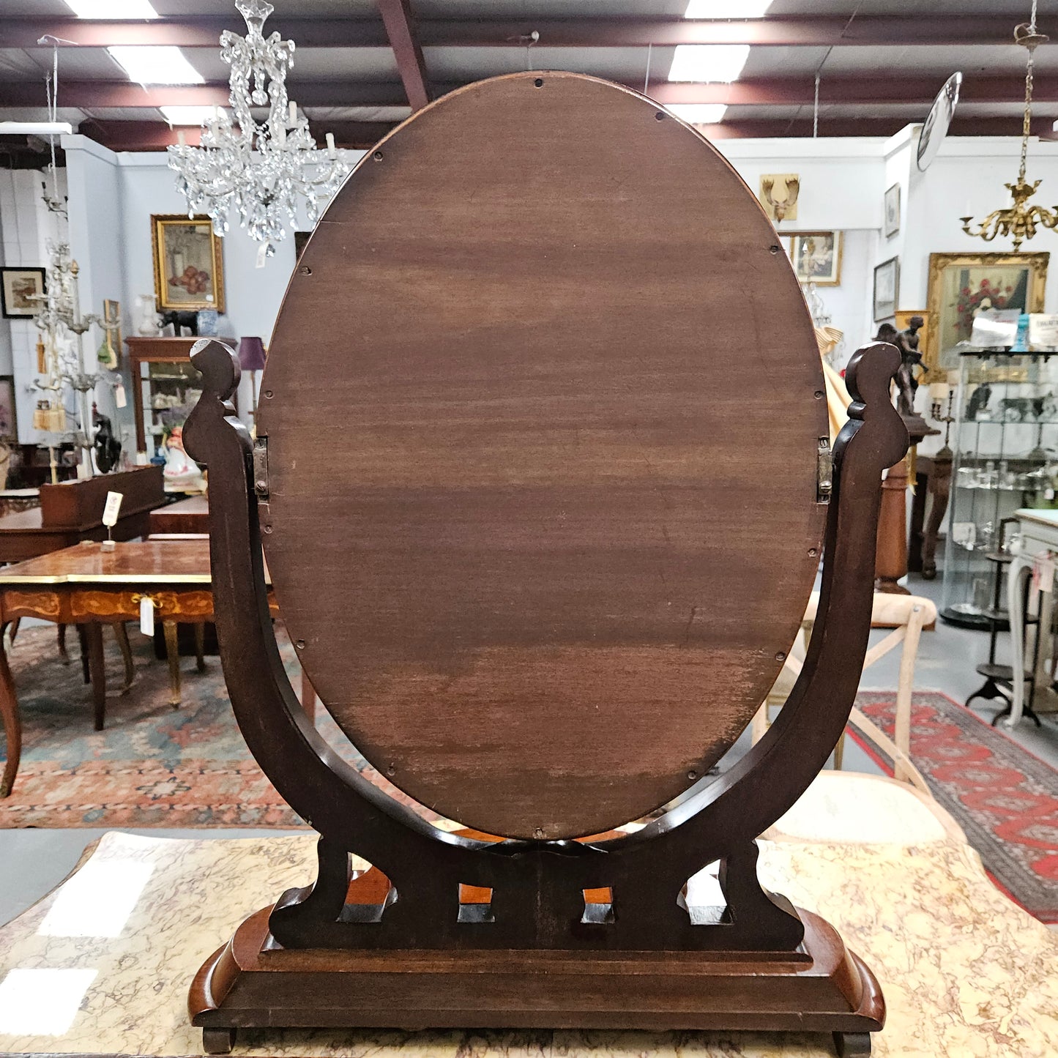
Range to the wooden chair at (x=900, y=636)? No need to be exact. Use a full sentence.
Answer: Relative to the camera, the wooden chair at (x=900, y=636) sits at a depth of 364 cm.
